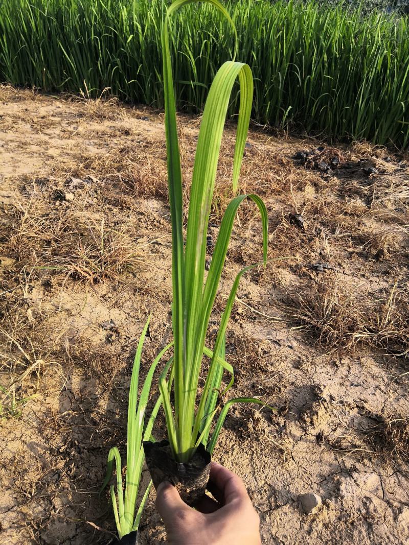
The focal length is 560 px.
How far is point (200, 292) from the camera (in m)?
0.838
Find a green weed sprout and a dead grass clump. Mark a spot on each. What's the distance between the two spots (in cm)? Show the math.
Green weed sprout: at (134, 447), depth ≈ 103.9 cm
Dead grass clump: at (75, 244), depth ≈ 165.8 cm
Difference across the image ≈ 47.7 cm
Depth difference = 165.8 - 103.9 = 61.9 cm
Total distance = sqrt(difference across the image^2 + depth difference^2) = sqrt(47.7^2 + 61.9^2) = 78.1 cm
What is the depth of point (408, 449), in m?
1.161
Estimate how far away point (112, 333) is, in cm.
141.4
